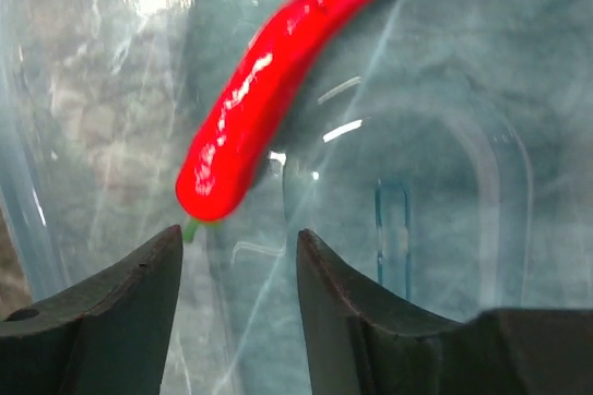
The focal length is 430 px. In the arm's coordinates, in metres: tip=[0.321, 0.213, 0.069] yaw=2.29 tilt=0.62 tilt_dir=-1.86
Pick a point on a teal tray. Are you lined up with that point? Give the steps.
Teal tray: pixel (3, 144)
Where the gripper would land if it went straight down: (286, 184)
Offset right in the picture ≈ -0.174 m
Offset up in the picture ≈ 0.003 m
Picture right, in the arm's axes = (cos(yaw), sin(yaw)) = (cos(2.29), sin(2.29)) = (-0.659, 0.752)
Picture up, in the arm's axes = (-sin(yaw), cos(yaw)) = (-0.752, -0.659)
Move = offset right × picture right + offset up × picture up = -0.174 × (-0.659, 0.752) + 0.003 × (-0.752, -0.659) = (0.112, -0.133) m
Target = tip + move = (0.321, 0.213) + (0.112, -0.133) = (0.433, 0.080) m
Distance to move = √(0.112² + (-0.133)²) = 0.174 m
Lined up (within 0.02 m)? 0.174 ≥ 0.02, so no
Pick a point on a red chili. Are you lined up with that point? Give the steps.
Red chili: pixel (275, 68)
Where the gripper would land if it went straight down: (286, 184)
Offset right in the picture ≈ 0.005 m, after correcting for the viewing angle (in raw pixels, the point is left of the landing spot)
Offset up in the picture ≈ 0.054 m
Picture right, in the arm's axes = (cos(yaw), sin(yaw)) = (cos(2.29), sin(2.29)) = (-0.659, 0.752)
Picture up, in the arm's axes = (-sin(yaw), cos(yaw)) = (-0.752, -0.659)
Move = offset right × picture right + offset up × picture up = 0.005 × (-0.659, 0.752) + 0.054 × (-0.752, -0.659) = (-0.044, -0.032) m
Target = tip + move = (0.321, 0.213) + (-0.044, -0.032) = (0.277, 0.181) m
Distance to move = √((-0.044)² + (-0.032)²) = 0.054 m
Lined up (within 0.02 m)? 0.054 ≥ 0.02, so no
